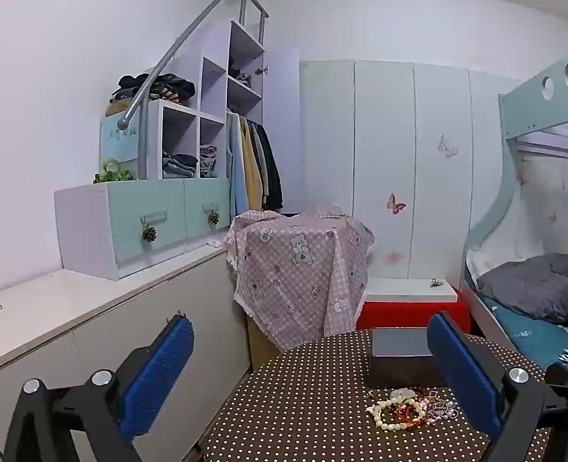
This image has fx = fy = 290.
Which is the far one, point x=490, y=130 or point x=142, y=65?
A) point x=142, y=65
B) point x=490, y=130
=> B
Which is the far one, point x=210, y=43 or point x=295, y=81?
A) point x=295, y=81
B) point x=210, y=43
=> A
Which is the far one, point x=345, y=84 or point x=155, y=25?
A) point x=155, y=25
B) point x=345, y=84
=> B
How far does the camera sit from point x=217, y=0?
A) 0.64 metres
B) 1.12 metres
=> B
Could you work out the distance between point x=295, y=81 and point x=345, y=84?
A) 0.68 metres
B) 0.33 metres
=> B
